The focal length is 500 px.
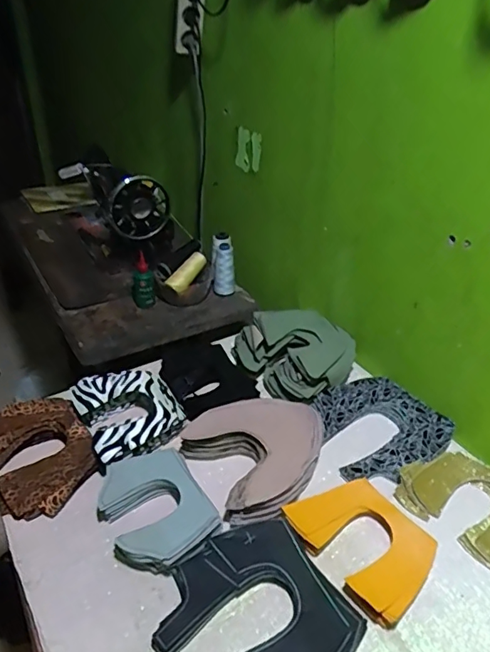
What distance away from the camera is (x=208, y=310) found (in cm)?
104.7

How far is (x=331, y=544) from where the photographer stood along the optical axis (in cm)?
62.1

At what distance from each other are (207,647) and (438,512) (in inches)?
13.07

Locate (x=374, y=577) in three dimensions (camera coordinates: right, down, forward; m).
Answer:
(0.144, 0.279, 0.560)

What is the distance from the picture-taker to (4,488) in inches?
25.79

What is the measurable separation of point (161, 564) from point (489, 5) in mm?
709

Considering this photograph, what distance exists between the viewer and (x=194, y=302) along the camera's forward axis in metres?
1.04

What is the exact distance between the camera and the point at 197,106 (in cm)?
104.9

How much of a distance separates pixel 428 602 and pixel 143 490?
35.8 cm

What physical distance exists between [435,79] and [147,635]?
70.7 cm

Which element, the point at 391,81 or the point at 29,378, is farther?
the point at 29,378

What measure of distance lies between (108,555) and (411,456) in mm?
420

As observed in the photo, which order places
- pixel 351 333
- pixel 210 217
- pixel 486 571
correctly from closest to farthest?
pixel 486 571, pixel 351 333, pixel 210 217

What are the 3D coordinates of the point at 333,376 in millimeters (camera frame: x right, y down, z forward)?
(141, 81, 805)

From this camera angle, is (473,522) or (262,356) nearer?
(473,522)

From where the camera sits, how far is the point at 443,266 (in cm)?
68.7

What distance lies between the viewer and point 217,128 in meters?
1.03

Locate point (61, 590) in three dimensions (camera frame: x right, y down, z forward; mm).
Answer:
(-206, 297, 565)

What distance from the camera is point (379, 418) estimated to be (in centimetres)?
77.0

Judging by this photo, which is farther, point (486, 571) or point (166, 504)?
point (166, 504)

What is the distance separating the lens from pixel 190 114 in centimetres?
109.8

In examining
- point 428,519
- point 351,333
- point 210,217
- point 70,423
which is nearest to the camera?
point 428,519

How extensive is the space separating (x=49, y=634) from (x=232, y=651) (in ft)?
0.62
